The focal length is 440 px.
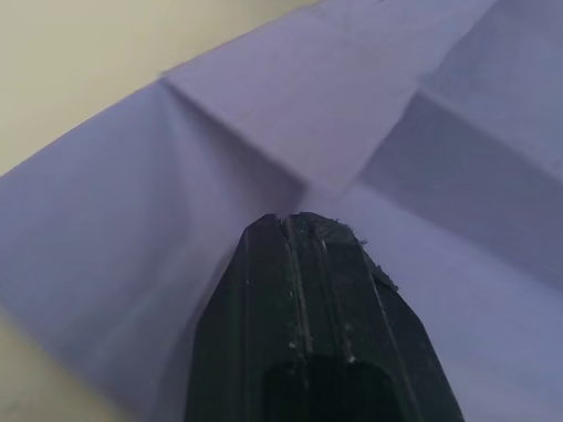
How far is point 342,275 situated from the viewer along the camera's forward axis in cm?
6.7

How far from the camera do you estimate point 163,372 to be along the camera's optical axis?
0.076m

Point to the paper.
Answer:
[279, 114]

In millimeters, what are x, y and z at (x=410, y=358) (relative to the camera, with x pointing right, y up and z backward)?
(17, -20, -60)

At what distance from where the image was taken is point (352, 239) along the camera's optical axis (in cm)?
7.7

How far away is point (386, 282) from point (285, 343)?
2.1cm

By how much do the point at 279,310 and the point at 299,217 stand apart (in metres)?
0.023

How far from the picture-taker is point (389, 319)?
6.4cm

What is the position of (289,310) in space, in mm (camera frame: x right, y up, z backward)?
(1, -14, -61)

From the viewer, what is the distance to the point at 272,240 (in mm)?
72

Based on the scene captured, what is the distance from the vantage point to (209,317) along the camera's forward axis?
0.219 ft

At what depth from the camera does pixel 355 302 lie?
64 mm

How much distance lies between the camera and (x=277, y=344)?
58 millimetres
